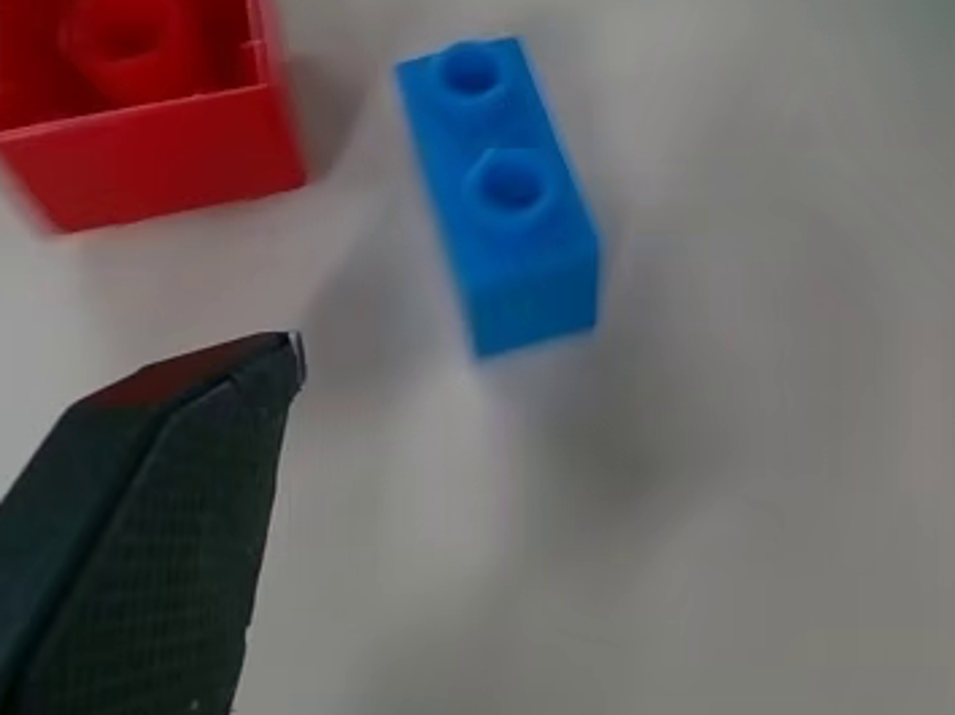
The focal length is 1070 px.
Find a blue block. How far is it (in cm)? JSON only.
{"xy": [516, 230], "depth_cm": 11.2}
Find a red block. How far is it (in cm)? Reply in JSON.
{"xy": [133, 87], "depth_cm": 12.4}
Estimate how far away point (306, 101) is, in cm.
14.4
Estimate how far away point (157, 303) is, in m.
0.13
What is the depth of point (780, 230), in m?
0.14
